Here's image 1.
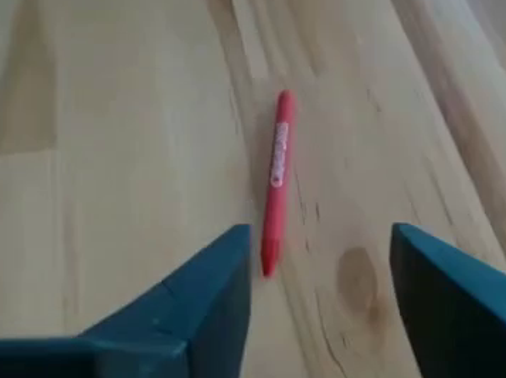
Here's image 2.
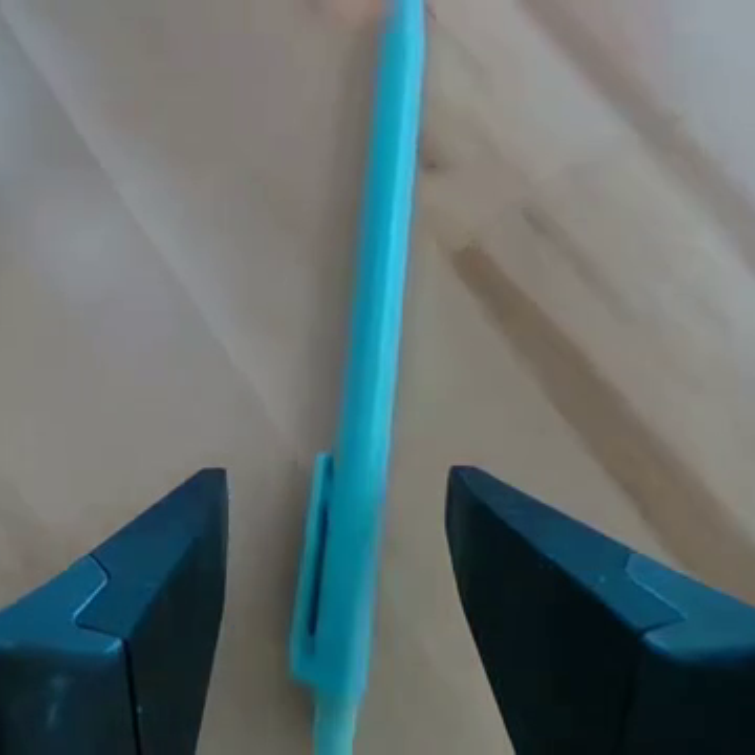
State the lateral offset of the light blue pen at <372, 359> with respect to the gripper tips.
right by 0.2 inches
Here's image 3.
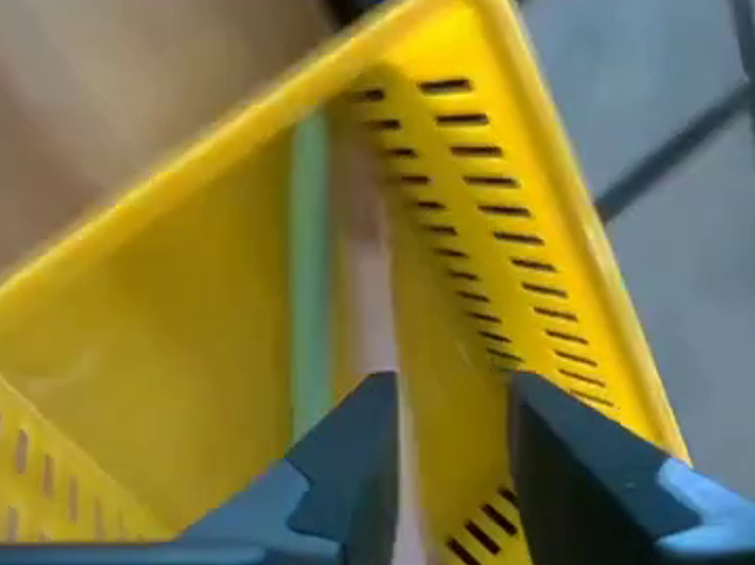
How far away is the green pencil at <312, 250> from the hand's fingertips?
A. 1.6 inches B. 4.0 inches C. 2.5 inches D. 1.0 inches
C. 2.5 inches
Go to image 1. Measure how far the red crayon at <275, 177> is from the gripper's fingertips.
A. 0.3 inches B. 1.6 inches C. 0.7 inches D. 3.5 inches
D. 3.5 inches
